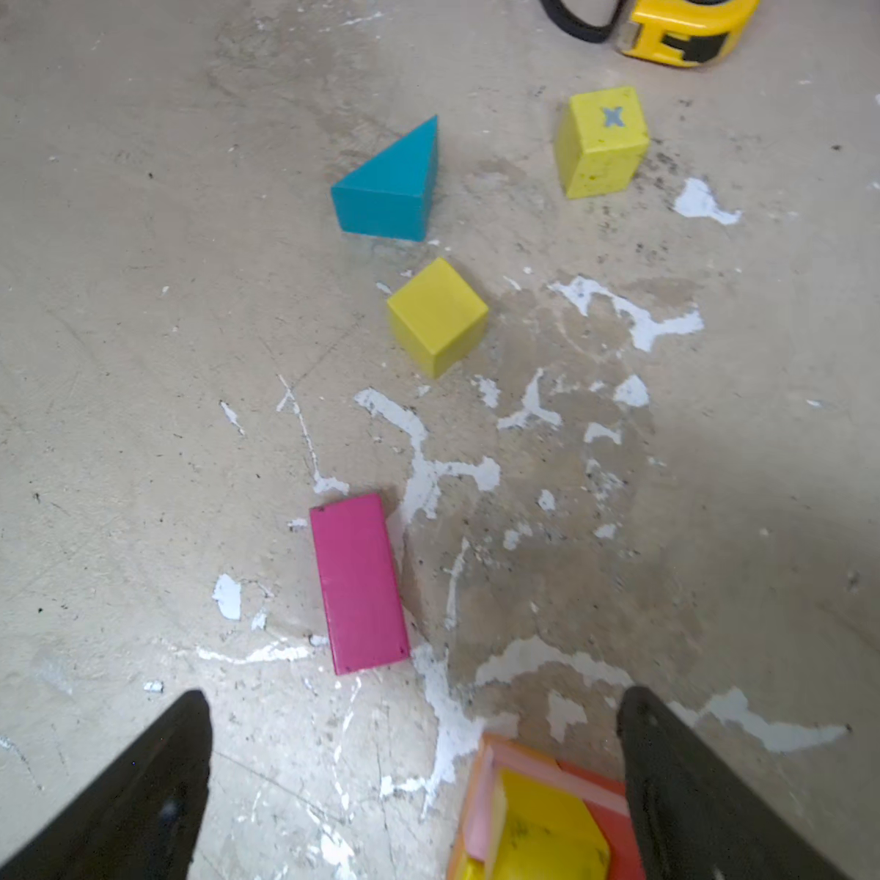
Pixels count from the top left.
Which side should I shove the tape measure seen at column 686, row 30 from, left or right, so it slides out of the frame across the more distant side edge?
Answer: Right
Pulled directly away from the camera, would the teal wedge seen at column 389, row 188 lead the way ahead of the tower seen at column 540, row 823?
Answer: Yes
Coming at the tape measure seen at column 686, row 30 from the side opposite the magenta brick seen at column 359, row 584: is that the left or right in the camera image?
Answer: Right
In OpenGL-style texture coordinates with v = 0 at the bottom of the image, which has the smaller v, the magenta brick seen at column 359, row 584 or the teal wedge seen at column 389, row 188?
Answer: The magenta brick
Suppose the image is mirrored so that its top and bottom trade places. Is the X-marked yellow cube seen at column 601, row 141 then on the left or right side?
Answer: Right
